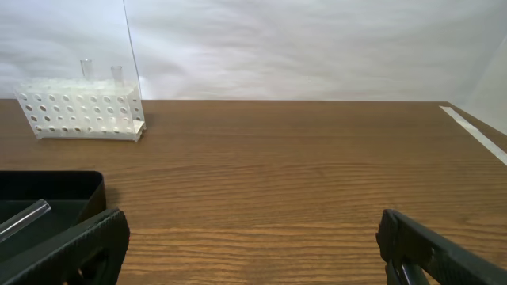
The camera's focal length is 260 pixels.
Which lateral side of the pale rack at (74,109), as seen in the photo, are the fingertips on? right
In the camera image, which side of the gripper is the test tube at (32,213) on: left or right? left
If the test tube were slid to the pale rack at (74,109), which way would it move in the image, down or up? up
